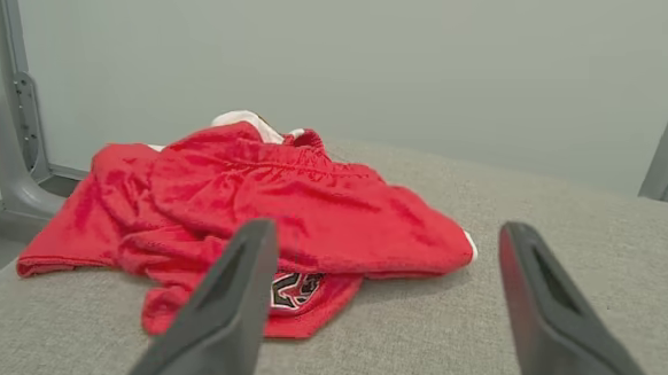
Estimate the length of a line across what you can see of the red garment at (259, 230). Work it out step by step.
Physical size: about 24.9 cm
Edge pixels: (50, 223), (466, 237)
Size in pixels = sqrt((466 - 50)^2 + (237 - 223)^2) = 416 px
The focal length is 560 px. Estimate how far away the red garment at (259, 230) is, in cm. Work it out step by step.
Distance from the camera = focal length * physical size / size in pixels = 560 * 24.9 / 416 = 33.5 cm
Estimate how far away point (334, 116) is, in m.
0.82
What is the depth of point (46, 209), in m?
0.85
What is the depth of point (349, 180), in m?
0.35
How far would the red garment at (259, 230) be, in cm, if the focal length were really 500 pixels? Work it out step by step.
Distance from the camera = focal length * physical size / size in pixels = 500 * 24.9 / 416 = 29.9 cm
